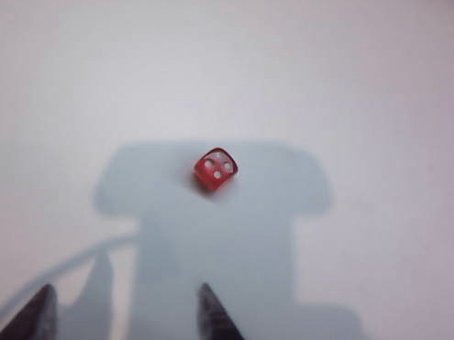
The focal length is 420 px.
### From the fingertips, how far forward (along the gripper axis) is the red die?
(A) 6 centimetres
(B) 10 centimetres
A

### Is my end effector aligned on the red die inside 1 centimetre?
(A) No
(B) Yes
A

